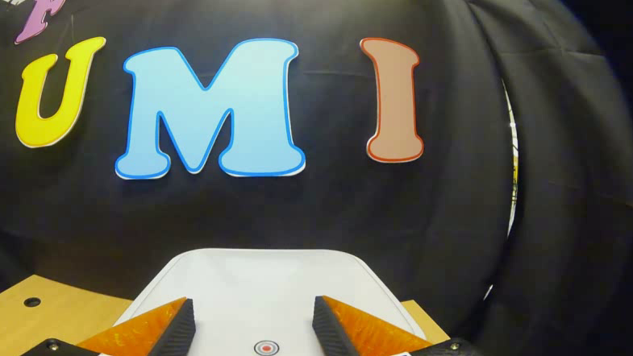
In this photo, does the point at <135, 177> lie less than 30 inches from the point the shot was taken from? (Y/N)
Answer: Y.
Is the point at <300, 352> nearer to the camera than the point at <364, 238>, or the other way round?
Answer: The point at <300, 352>.
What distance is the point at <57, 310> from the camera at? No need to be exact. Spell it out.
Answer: Eleven inches.
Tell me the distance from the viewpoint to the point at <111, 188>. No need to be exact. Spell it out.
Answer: Fifteen inches.
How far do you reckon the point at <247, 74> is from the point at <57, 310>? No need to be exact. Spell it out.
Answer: Thirty inches.
